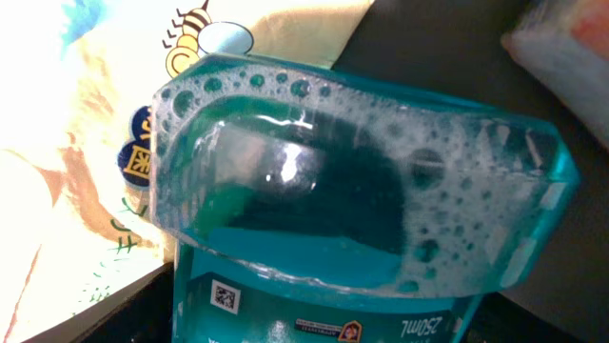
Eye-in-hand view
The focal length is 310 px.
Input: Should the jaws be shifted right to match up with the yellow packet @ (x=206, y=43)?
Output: No
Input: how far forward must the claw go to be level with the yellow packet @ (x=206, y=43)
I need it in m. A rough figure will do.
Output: About 0.04 m
